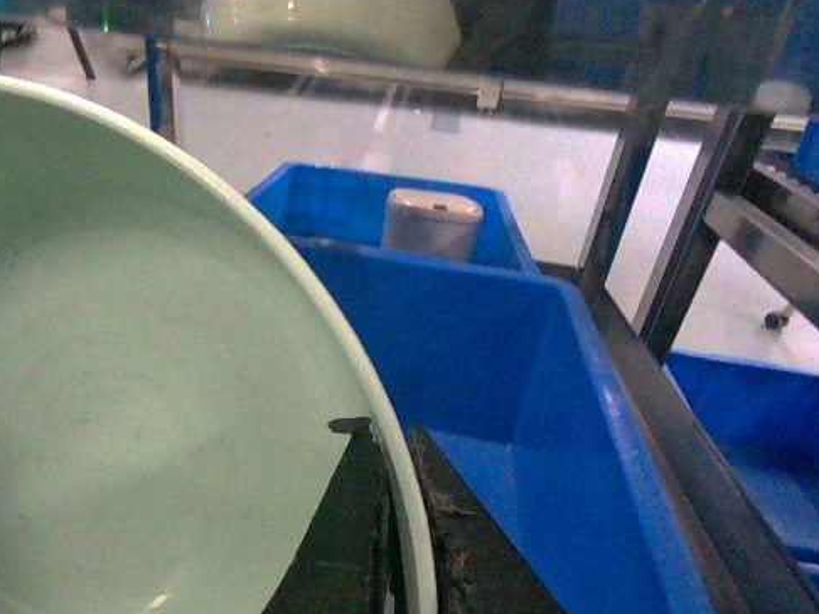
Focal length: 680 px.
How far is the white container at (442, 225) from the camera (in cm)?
90.0
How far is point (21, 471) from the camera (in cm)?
12.5
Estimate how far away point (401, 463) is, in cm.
8.0
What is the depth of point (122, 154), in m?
0.080
